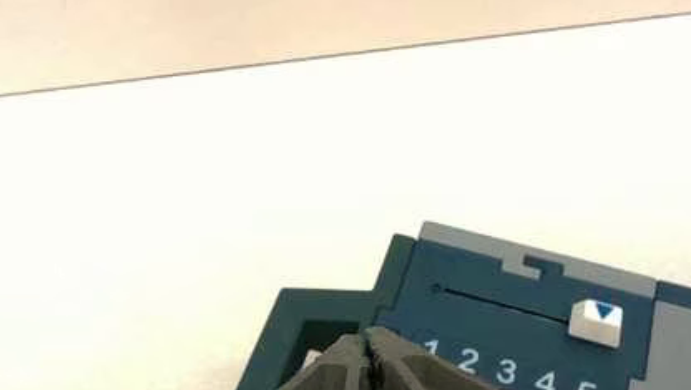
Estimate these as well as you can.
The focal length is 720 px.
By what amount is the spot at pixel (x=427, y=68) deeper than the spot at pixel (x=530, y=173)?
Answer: 0.068 m.
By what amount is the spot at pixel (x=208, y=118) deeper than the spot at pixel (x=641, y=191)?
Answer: 0.080 m.
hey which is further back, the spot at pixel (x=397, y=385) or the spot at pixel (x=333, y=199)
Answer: The spot at pixel (x=333, y=199).
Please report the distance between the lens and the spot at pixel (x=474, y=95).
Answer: 0.468 m.
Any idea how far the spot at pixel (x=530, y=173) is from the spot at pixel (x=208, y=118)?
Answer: 0.208 m.
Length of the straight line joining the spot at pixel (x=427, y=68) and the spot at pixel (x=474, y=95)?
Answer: 0.040 m.
